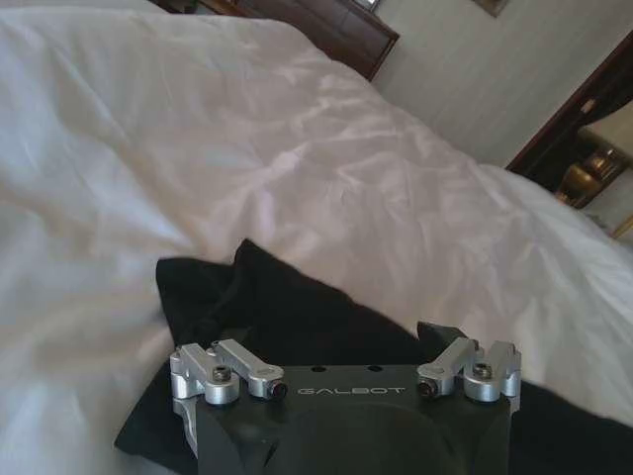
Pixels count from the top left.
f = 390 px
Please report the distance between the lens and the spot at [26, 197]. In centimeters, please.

Close to 21.0 centimeters.

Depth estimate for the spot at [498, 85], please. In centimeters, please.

That's 330.2 centimeters.

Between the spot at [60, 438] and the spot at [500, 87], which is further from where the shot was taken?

That's the spot at [500, 87].

